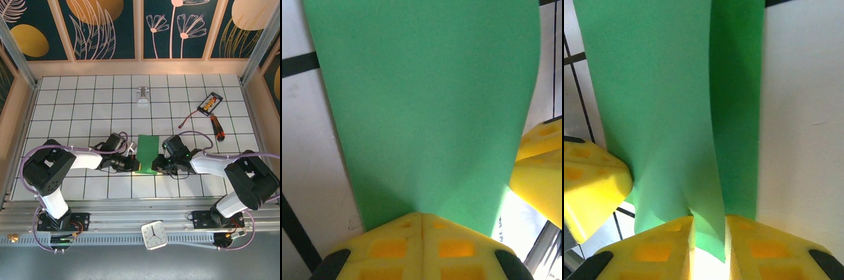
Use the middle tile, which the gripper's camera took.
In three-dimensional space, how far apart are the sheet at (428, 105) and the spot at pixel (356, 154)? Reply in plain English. I'd say 3.4 cm.
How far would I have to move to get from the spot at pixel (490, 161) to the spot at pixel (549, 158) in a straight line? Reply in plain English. approx 2.9 cm
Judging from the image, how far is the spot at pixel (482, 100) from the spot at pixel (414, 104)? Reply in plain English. About 4.4 cm, straight-line.
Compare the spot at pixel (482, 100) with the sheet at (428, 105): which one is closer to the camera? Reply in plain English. Pretty sure it's the sheet at (428, 105).
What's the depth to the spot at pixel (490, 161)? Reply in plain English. I'd estimate 12.7 cm.
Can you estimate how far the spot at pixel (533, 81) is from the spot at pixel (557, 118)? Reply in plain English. It comes to 2.9 cm.
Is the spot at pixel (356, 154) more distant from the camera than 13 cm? nope
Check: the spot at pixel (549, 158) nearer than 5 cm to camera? nope
